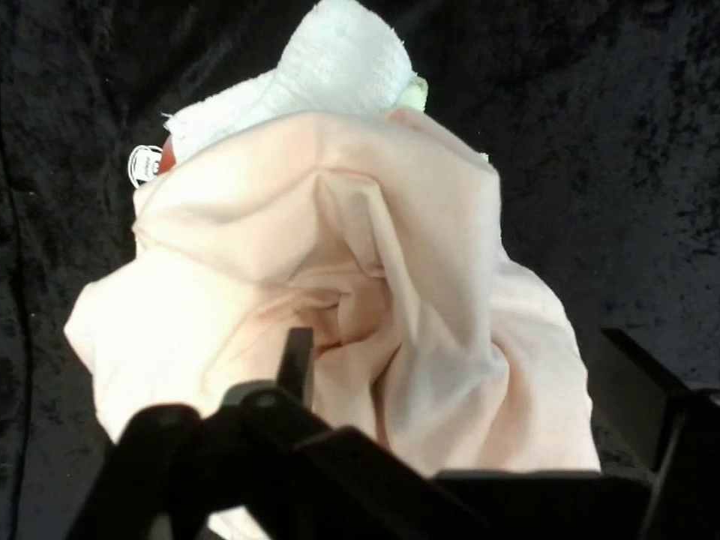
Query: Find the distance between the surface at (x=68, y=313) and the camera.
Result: Around 13.8 in
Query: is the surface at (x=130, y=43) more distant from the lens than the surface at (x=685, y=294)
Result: No
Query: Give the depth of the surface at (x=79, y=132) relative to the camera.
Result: Around 13.4 in
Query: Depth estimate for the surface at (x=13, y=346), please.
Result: Around 13.7 in
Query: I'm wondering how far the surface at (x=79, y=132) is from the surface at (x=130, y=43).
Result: Around 2.5 in
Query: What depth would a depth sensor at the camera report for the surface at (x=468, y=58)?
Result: Around 14.4 in
